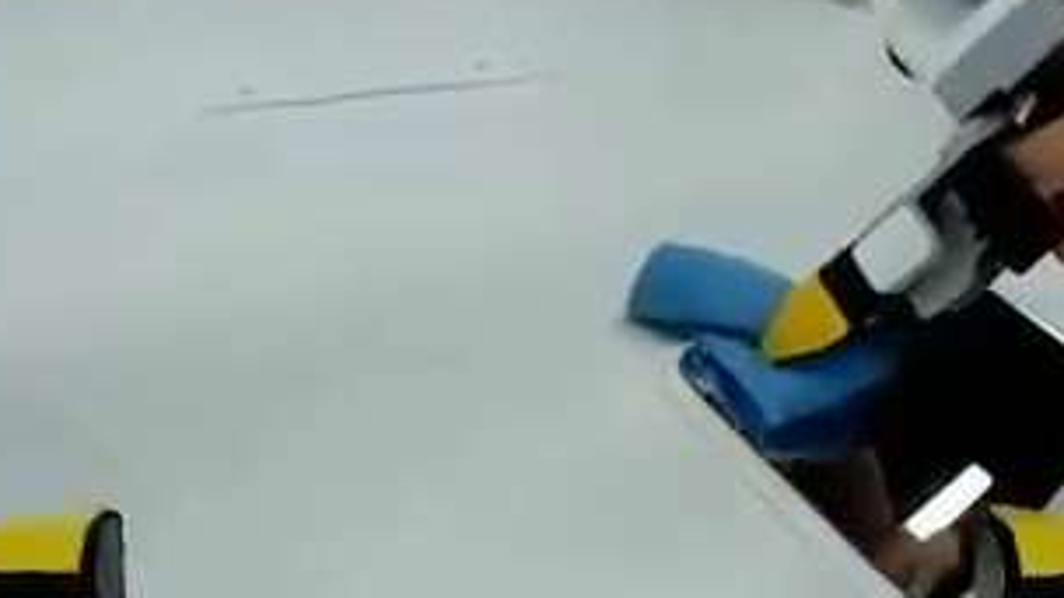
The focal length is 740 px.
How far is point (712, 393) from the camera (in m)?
0.31
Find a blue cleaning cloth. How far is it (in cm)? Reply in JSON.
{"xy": [803, 410], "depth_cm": 28.2}
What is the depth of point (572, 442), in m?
0.28
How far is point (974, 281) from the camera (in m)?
0.25
